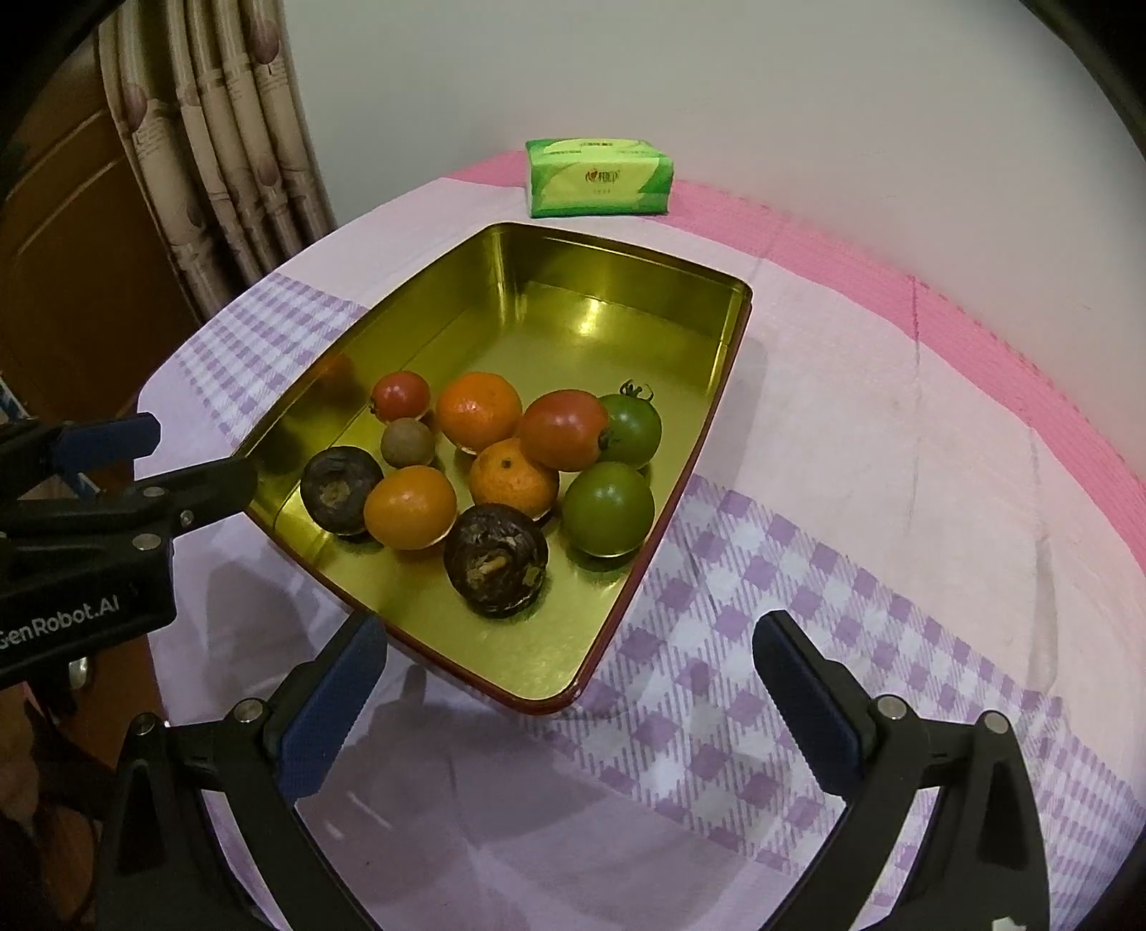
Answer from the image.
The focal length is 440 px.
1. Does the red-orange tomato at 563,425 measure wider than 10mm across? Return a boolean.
True
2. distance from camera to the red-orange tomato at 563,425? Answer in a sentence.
The distance between the lens and the red-orange tomato at 563,425 is 160mm.
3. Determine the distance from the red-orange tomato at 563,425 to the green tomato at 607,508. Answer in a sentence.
The green tomato at 607,508 lies at a distance from the red-orange tomato at 563,425 of about 34mm.
